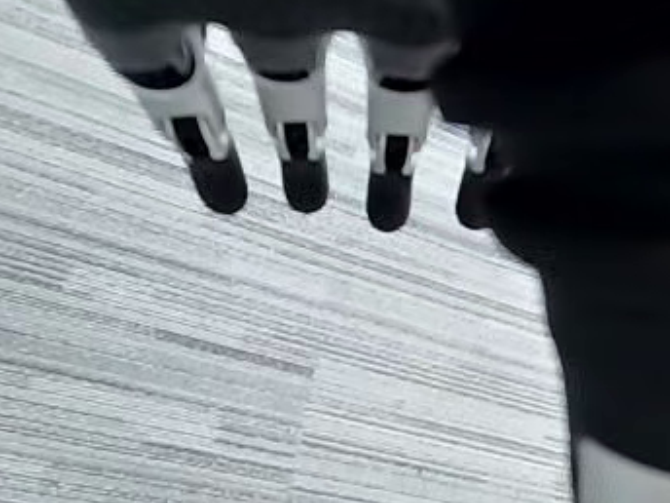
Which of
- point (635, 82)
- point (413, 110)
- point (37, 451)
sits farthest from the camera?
point (37, 451)

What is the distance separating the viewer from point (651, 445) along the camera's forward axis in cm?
4.1

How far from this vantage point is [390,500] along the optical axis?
57.3 centimetres

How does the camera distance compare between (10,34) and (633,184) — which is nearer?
(633,184)

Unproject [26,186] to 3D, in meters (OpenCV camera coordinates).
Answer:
(-0.285, -0.057, 0.586)

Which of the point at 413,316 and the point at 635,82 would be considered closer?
the point at 635,82

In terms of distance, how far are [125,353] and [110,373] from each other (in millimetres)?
22

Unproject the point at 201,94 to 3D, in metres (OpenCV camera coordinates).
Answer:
(-0.029, -0.034, 0.138)

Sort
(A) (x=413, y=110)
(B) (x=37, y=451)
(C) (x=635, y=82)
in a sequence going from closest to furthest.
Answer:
(C) (x=635, y=82) < (A) (x=413, y=110) < (B) (x=37, y=451)

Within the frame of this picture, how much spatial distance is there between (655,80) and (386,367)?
1.948 ft

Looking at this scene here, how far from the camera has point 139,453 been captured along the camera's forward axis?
533 millimetres

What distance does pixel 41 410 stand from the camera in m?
0.526

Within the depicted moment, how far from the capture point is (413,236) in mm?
675

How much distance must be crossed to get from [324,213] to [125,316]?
9.00 inches

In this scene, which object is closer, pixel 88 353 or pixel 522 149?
pixel 522 149

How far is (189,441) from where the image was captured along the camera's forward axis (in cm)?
54.6

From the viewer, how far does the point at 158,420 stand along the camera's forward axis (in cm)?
54.6

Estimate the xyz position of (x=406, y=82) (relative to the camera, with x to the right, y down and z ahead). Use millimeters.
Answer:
(15, -35, 127)

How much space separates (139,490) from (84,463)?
52 millimetres

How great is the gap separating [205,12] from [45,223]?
1.836 feet

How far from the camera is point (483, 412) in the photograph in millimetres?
630

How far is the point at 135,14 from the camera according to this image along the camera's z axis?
8.2 centimetres

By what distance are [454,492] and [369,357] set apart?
171 mm
